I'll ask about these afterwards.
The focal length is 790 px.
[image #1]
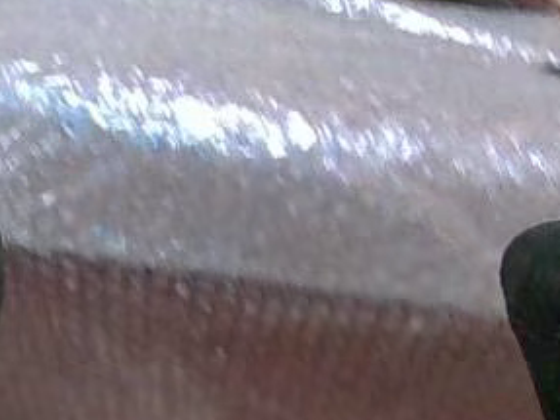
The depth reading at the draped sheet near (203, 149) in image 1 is 30 cm.
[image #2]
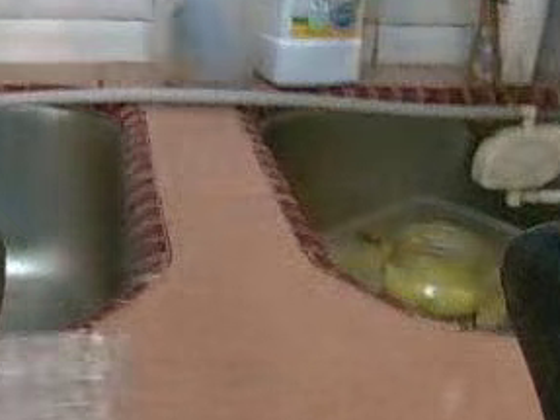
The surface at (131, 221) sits 40 cm from the camera.
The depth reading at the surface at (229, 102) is 55 cm.
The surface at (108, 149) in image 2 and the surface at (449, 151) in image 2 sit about 27 cm from each other.
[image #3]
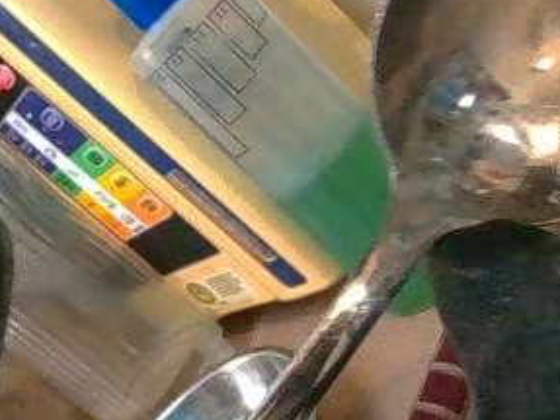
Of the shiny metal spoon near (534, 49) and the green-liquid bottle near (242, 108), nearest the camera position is the shiny metal spoon.
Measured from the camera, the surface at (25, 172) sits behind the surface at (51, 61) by 7 cm.
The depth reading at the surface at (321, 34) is 42 cm.
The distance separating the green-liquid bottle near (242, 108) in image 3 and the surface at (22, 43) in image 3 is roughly 12 cm.
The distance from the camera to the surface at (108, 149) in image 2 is 53 cm.
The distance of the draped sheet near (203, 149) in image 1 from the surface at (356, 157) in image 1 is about 6 cm.
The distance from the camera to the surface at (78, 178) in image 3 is 42 cm.
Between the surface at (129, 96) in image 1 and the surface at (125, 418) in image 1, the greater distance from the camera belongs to the surface at (125, 418) in image 1.
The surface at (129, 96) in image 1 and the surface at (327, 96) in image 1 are 8 cm apart.
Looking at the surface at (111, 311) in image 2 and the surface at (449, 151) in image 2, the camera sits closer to the surface at (111, 311) in image 2.
